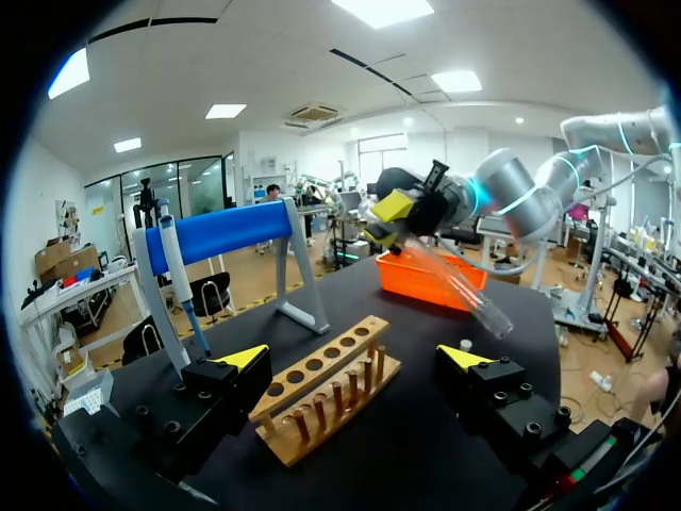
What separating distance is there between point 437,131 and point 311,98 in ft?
10.32

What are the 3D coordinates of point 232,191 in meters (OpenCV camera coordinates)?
(-3.023, -1.914, 4.946)

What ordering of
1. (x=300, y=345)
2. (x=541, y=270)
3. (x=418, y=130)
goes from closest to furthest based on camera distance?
1. (x=300, y=345)
2. (x=541, y=270)
3. (x=418, y=130)

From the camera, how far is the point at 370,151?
5.71 m

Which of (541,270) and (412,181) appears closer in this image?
(412,181)

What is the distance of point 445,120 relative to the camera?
3676 millimetres

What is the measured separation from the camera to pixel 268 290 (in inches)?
95.44

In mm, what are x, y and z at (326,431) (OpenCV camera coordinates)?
(-32, 205, 225)

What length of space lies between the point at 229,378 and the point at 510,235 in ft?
6.22

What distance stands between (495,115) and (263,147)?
15.602 ft

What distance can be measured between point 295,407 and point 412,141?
5.98m

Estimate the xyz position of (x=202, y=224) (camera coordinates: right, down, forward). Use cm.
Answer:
(-22.6, -6.4, 28.5)

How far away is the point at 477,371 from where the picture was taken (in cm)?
6.3

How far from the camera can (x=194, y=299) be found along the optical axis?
1.09 meters

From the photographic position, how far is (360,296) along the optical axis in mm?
602

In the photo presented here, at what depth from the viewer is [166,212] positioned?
22.6cm

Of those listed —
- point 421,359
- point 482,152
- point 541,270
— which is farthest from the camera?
point 482,152

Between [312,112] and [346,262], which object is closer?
[346,262]

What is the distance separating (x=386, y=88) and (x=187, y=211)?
504.5cm

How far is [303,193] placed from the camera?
320.0 centimetres

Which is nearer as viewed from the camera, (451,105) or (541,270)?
(541,270)

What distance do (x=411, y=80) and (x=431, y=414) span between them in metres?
3.47

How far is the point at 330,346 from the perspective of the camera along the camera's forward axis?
0.943ft
